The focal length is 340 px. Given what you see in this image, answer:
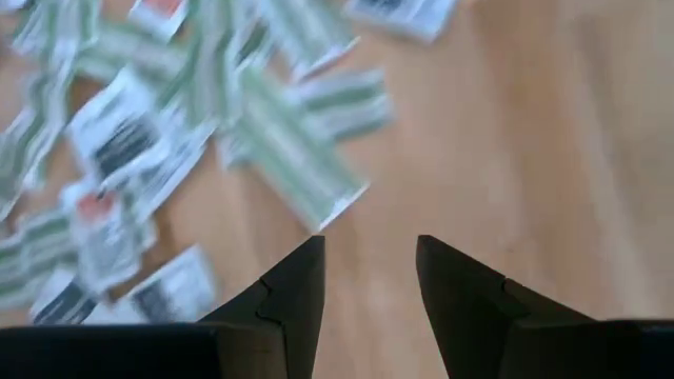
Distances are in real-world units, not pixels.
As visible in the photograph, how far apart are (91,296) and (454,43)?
0.235m

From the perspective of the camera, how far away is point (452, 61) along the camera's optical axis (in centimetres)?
16.6

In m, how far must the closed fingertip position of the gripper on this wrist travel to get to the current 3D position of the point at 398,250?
0.063

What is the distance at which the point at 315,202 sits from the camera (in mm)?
172

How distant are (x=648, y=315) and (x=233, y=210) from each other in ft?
0.671

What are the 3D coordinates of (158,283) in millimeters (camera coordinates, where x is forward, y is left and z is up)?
(184, 100, -51)

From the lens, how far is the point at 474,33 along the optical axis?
0.541ft

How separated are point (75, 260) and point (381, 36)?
0.679ft

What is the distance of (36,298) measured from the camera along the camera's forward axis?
194 mm

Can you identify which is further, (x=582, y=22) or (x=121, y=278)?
(x=121, y=278)

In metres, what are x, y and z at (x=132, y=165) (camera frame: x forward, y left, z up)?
(0.182, 0.113, 0.013)

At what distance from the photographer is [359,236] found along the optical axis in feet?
0.563

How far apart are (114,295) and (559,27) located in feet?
0.876

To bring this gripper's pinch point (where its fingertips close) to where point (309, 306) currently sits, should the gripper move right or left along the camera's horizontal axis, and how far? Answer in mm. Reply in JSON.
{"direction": "left", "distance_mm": 18}

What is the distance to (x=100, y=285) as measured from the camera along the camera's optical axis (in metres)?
0.185

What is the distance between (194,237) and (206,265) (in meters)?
0.017

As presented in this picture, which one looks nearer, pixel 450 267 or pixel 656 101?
pixel 450 267

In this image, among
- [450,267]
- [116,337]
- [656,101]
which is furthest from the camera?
[656,101]

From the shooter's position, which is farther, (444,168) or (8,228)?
(8,228)

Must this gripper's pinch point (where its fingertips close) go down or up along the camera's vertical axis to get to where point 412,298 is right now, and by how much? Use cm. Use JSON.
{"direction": "down", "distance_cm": 3.5}

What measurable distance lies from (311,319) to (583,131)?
15.4 cm

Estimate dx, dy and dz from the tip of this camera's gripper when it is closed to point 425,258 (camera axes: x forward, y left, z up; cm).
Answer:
(-1.5, -1.3, -0.1)

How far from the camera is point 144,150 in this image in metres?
0.182

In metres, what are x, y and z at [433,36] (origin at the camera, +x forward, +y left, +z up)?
(0.164, -0.044, 0.074)

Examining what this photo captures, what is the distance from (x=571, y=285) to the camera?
158 mm

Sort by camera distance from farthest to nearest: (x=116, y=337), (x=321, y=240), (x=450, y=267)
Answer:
(x=321, y=240), (x=450, y=267), (x=116, y=337)

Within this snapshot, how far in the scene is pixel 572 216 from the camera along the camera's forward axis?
0.519 feet
